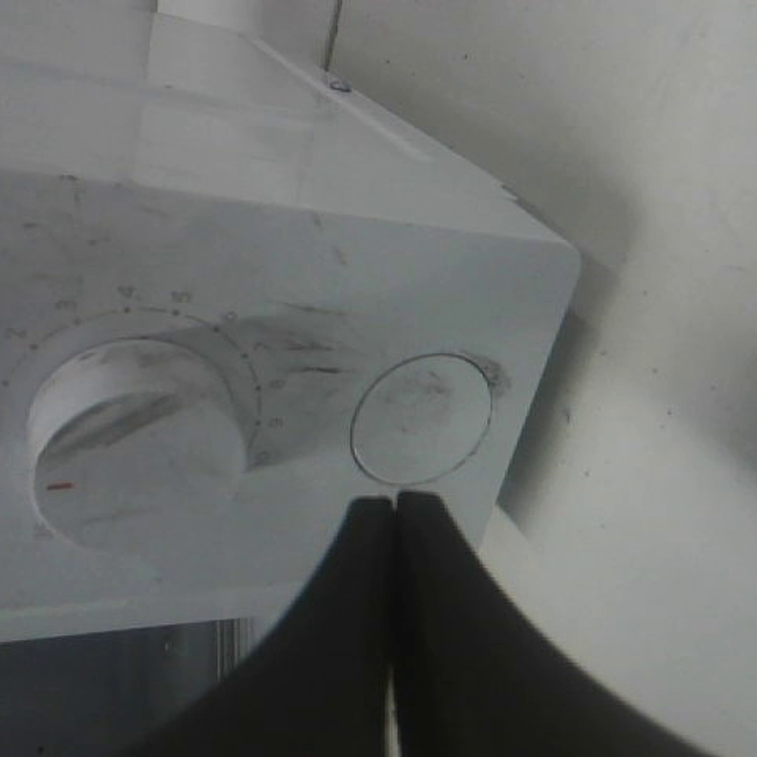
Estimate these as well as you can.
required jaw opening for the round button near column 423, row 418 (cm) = 3.5
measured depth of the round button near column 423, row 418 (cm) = 18.1
